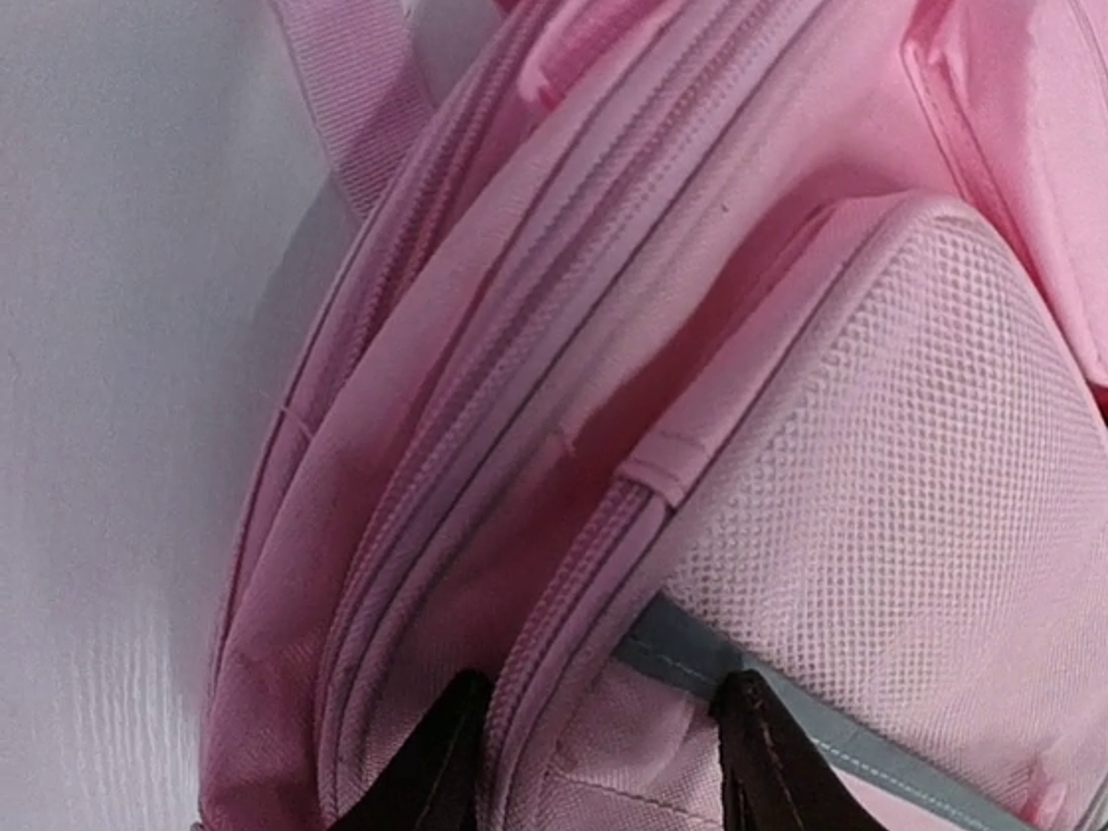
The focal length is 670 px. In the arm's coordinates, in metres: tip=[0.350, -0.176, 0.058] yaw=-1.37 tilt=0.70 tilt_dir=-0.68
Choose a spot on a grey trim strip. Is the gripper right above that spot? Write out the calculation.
Grey trim strip: pixel (693, 653)
Going straight down, the gripper lands at: (618, 694)
Offset right in the image: about 0.004 m
Offset up in the image: about 0.011 m
Image right, in the arm's axes = (cos(yaw), sin(yaw)) = (cos(-1.37), sin(-1.37)) = (0.199, -0.980)
Image up, in the arm's axes = (-sin(yaw), cos(yaw)) = (0.980, 0.199)
Move = offset right * image right + offset up * image up = 0.004 * (0.199, -0.980) + 0.011 * (0.980, 0.199) = (0.012, -0.002) m
Target = tip + move = (0.350, -0.176) + (0.012, -0.002) = (0.362, -0.178) m
Length of the move = sqrt(0.012^2 + (-0.002)^2) = 0.012 m
Lined up (within 0.02 m)? 0.012 < 0.02, so yes
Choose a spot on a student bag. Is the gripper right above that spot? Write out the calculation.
Student bag: pixel (792, 287)
Going straight down, the gripper lands at: (618, 694)
Offset right in the image: about 0.016 m
Offset up in the image: about 0.061 m
Image right, in the arm's axes = (cos(yaw), sin(yaw)) = (cos(-1.37), sin(-1.37)) = (0.199, -0.980)
Image up, in the arm's axes = (-sin(yaw), cos(yaw)) = (0.980, 0.199)
Move = offset right * image right + offset up * image up = 0.016 * (0.199, -0.980) + 0.061 * (0.980, 0.199) = (0.063, -0.004) m
Target = tip + move = (0.350, -0.176) + (0.063, -0.004) = (0.413, -0.180) m
Length of the move = sqrt(0.063^2 + (-0.004)^2) = 0.063 m
Lined up (within 0.02 m)? 0.063 >= 0.02, so no
